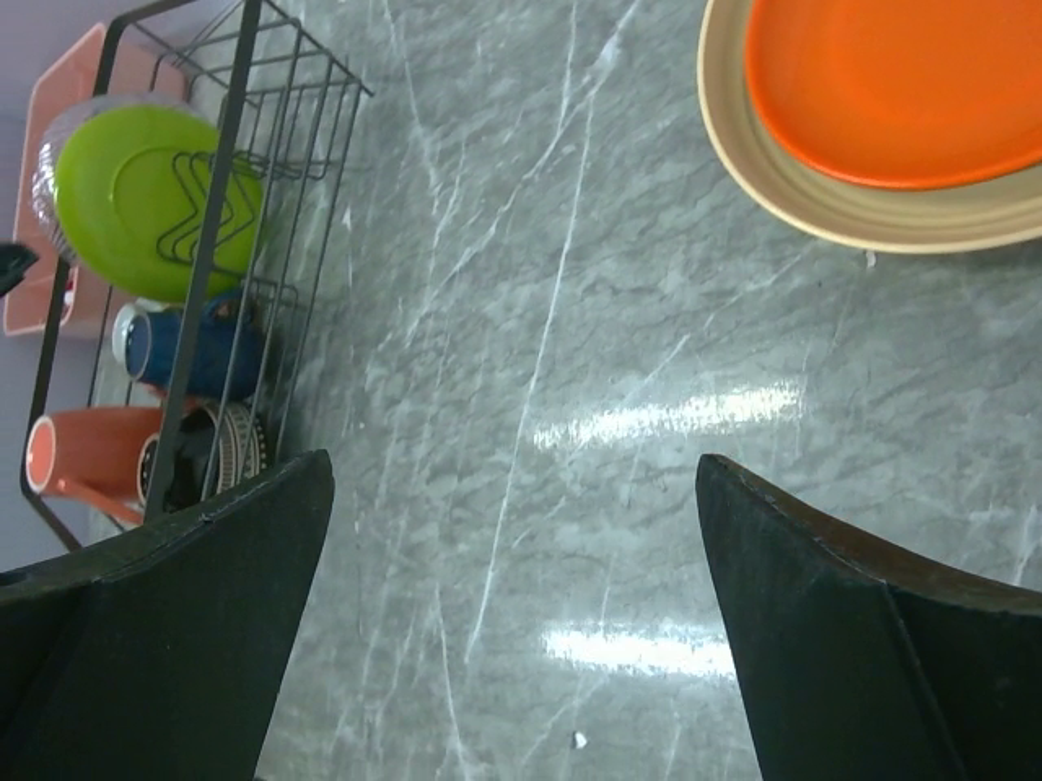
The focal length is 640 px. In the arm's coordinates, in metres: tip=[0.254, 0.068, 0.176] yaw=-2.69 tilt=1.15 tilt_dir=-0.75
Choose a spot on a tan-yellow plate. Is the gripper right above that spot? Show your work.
Tan-yellow plate: at (997, 212)
Going straight down, the gripper lands at: (764, 473)
Gap right in the picture ≈ 0.091 m
Gap up in the picture ≈ 0.091 m
Picture right, in the arm's axes = (cos(yaw), sin(yaw)) = (cos(-2.69), sin(-2.69)) = (-0.900, -0.436)
Picture up, in the arm's axes = (-sin(yaw), cos(yaw)) = (0.436, -0.900)
Move = gap right × picture right + gap up × picture up = 0.091 × (-0.900, -0.436) + 0.091 × (0.436, -0.900) = (-0.042, -0.122) m
New position = tip + move = (0.254, 0.068) + (-0.042, -0.122) = (0.212, -0.054) m
Length of the move = √((-0.042)² + (-0.122)²) = 0.129 m
Lined up (within 0.02 m)? 0.129 ≥ 0.02, so no
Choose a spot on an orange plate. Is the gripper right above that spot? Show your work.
Orange plate: at (884, 93)
Going straight down, the gripper lands at: (764, 473)
Gap right in the picture ≈ 0.060 m
Gap up in the picture ≈ 0.147 m
Picture right, in the arm's axes = (cos(yaw), sin(yaw)) = (cos(-2.69), sin(-2.69)) = (-0.900, -0.436)
Picture up, in the arm's axes = (-sin(yaw), cos(yaw)) = (0.436, -0.900)
Move = gap right × picture right + gap up × picture up = 0.060 × (-0.900, -0.436) + 0.147 × (0.436, -0.900) = (0.010, -0.158) m
New position = tip + move = (0.254, 0.068) + (0.010, -0.158) = (0.264, -0.090) m
Length of the move = √(0.010² + (-0.158)²) = 0.158 m
Lined up (within 0.02 m)? 0.158 ≥ 0.02, so no
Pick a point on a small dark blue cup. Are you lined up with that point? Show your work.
Small dark blue cup: at (153, 332)
Going straight down, the gripper lands at: (764, 473)
Gap right in the picture ≈ -0.373 m
Gap up in the picture ≈ 0.095 m
Picture right, in the arm's axes = (cos(yaw), sin(yaw)) = (cos(-2.69), sin(-2.69)) = (-0.900, -0.436)
Picture up, in the arm's axes = (-sin(yaw), cos(yaw)) = (0.436, -0.900)
Move = gap right × picture right + gap up × picture up = -0.373 × (-0.900, -0.436) + 0.095 × (0.436, -0.900) = (0.377, 0.077) m
New position = tip + move = (0.254, 0.068) + (0.377, 0.077) = (0.631, 0.145) m
Length of the move = √(0.377² + 0.077²) = 0.385 m
Lined up (within 0.02 m)? 0.385 ≥ 0.02, so no
